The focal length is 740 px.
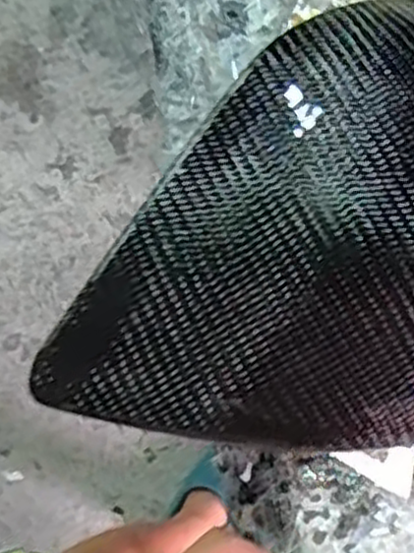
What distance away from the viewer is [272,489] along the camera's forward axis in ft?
1.707

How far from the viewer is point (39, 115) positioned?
4.538 ft

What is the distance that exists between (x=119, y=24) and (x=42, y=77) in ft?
0.620

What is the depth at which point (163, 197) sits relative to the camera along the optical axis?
300 millimetres

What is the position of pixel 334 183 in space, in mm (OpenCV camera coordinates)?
(54, -39, 307)

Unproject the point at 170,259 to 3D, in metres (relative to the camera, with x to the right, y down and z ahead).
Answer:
(-0.014, -0.008, 0.307)

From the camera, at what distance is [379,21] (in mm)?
314

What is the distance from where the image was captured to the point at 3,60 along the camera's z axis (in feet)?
4.615

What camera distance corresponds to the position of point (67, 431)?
4.335ft

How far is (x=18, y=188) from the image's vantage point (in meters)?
1.367

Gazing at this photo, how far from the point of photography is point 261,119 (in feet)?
0.981

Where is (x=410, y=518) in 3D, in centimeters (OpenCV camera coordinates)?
(13.5, 15.8, 50.0)

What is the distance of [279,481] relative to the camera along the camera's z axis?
52.0 centimetres

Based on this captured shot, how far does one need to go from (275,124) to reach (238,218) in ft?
0.138

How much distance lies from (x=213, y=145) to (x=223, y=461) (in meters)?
0.296
